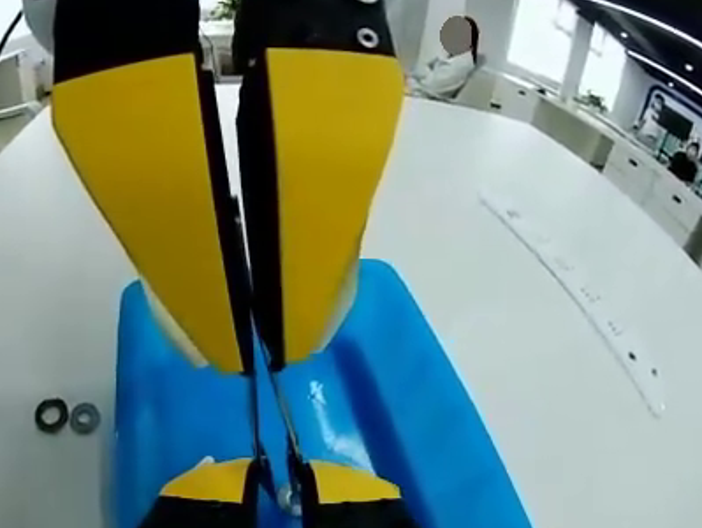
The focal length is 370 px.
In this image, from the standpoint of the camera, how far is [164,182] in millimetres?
41

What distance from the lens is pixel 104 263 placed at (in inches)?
8.25

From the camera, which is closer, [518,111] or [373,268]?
[373,268]

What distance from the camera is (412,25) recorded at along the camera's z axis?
12.272ft

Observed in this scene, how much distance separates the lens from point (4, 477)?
89 millimetres

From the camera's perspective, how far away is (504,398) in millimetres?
196

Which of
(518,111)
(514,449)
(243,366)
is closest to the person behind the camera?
(243,366)

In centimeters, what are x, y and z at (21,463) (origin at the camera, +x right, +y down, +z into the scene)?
(-14.3, 8.9, 9.8)

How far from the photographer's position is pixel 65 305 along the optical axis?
0.572 ft

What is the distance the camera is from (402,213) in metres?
0.333

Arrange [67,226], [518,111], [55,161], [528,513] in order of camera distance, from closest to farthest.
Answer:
[528,513] < [67,226] < [55,161] < [518,111]

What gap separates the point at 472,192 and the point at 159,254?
1.342ft

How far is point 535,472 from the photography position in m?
0.160

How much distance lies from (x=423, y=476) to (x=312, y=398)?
0.064m

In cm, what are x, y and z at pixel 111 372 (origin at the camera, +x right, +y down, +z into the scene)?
(-11.8, 5.3, 15.2)

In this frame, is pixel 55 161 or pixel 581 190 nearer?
pixel 55 161

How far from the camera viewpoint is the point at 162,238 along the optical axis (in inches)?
1.69

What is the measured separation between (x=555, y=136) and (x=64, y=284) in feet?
10.425

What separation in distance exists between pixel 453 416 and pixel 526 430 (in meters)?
0.091

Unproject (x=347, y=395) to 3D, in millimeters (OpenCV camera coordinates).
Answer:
(0, 63, 173)

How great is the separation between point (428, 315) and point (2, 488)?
25.8 cm

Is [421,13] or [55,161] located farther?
[421,13]
